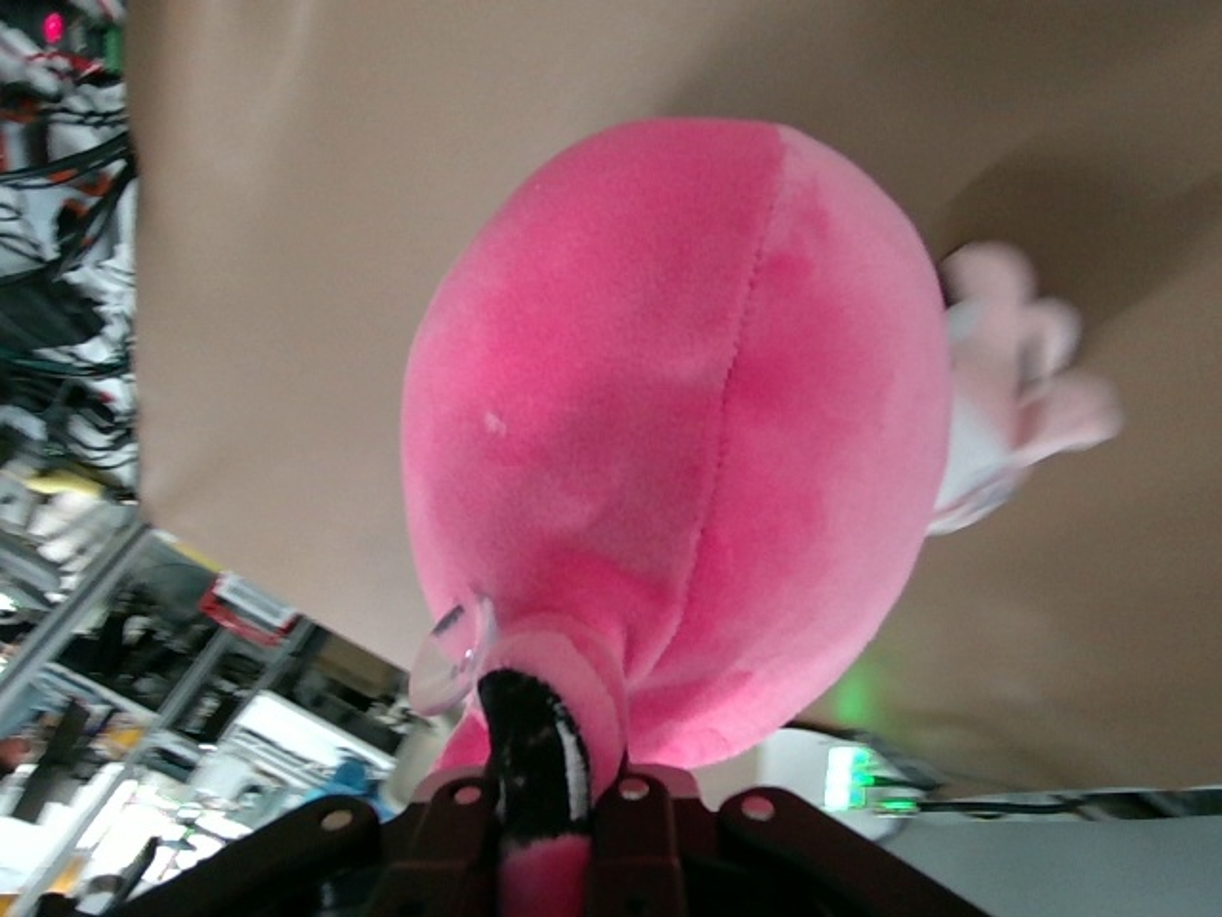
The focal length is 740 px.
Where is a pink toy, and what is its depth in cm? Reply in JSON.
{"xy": [676, 402], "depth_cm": 14.2}
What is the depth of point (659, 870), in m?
0.091
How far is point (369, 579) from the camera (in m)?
1.155
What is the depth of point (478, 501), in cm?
14.8
